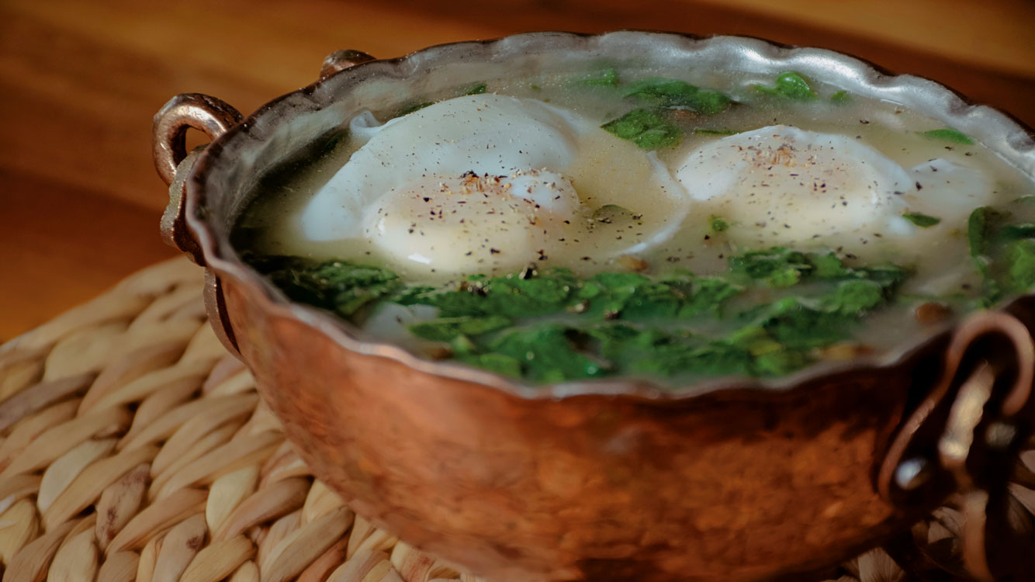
- The riveted handle at (176, 180) — depth?
- approx. 315 mm
- How far does the egg white at (490, 191) sit from the spot at (855, 92)?
- approx. 97 mm
- Measure the copper handle at (183, 121) to the riveted handle at (176, 180), straight line.
- approx. 18 mm
